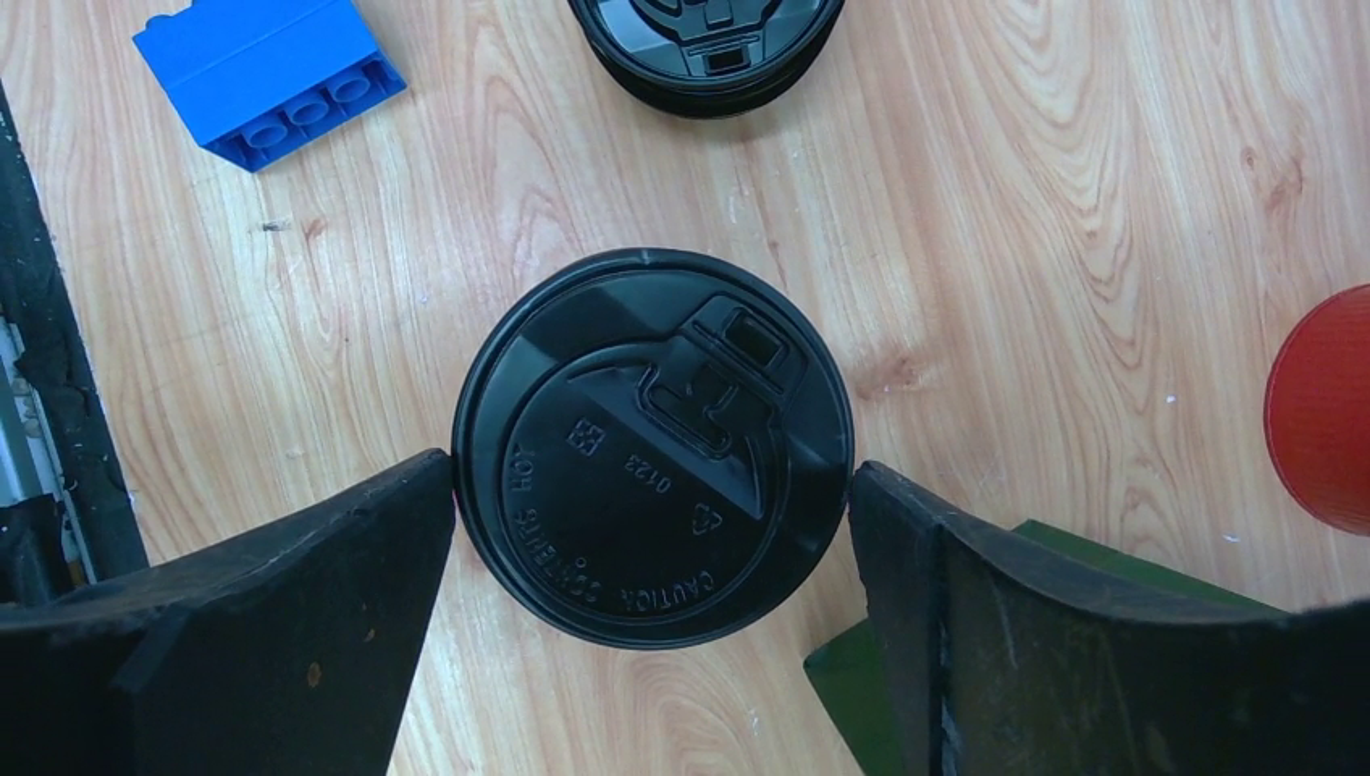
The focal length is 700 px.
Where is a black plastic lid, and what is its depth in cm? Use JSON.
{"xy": [653, 424], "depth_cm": 13.8}
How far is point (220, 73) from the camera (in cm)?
21.5
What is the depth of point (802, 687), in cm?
27.1
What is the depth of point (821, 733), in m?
0.27
